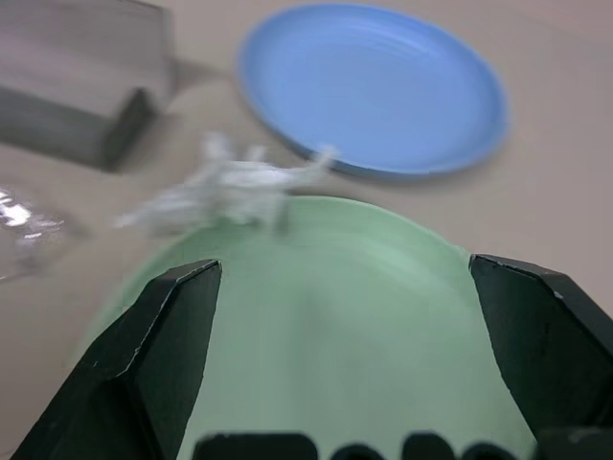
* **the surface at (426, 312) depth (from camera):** 18.3 centimeters
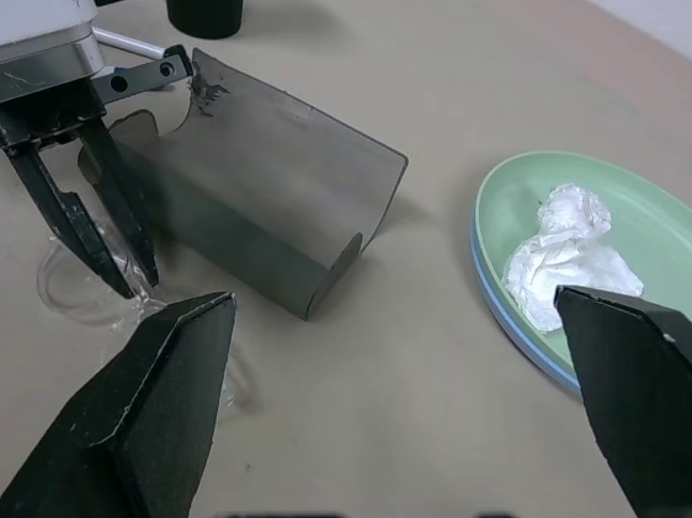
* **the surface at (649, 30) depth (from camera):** 57.0 centimeters
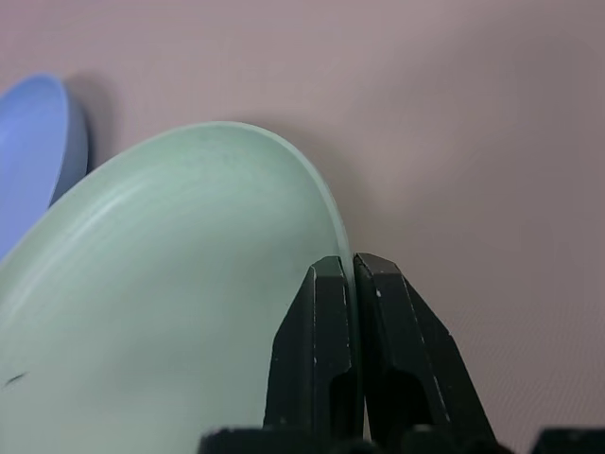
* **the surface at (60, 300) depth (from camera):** 18.4 centimeters
